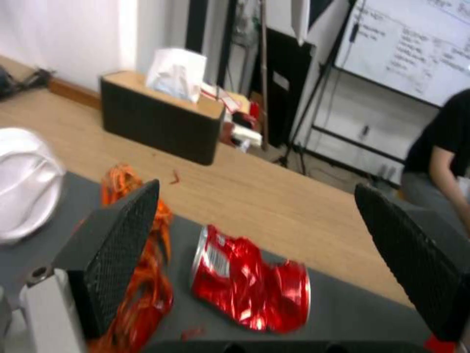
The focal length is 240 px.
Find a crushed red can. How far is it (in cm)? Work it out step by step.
Position in the image: (249, 284)
Endpoints: (194, 259), (309, 312)
Apparent size = √((309 - 194)² + (312 - 259)²) = 127 px
True size ≈ 12.6 cm
Distance from the camera = focal length × true size / apparent size = 240 × 12.6 / 127 = 23.8 cm
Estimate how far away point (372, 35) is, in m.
1.949
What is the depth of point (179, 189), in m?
0.392
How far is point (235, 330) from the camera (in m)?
0.250
